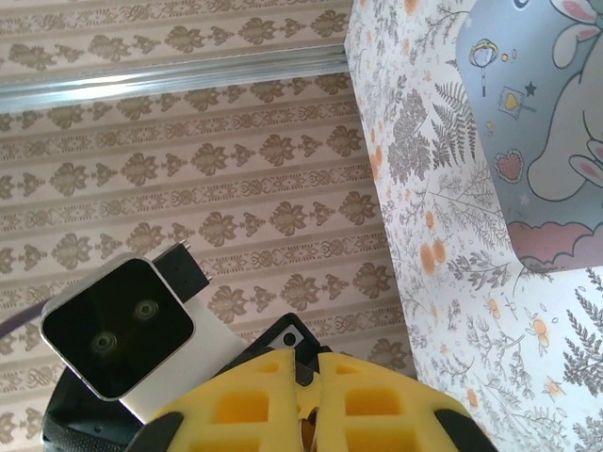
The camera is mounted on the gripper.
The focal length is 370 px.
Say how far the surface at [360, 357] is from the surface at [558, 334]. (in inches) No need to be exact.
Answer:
17
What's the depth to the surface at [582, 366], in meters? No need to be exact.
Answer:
0.24
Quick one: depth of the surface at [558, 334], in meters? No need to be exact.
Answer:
0.26
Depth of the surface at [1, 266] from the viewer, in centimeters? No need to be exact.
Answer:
66
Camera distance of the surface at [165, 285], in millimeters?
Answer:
145
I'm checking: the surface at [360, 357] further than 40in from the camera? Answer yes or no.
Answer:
No.
